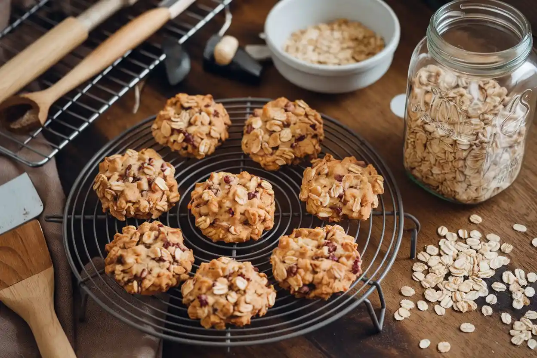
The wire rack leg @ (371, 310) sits 66.0 centimetres from the camera.
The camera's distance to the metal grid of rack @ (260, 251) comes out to 68.5 centimetres.
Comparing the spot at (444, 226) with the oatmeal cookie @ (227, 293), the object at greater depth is the spot at (444, 226).
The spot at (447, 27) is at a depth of 71.3 centimetres.
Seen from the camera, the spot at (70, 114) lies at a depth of 81.7 centimetres.
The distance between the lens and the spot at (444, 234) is 72.2 centimetres.
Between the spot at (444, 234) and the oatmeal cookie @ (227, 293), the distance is 20.0 centimetres.
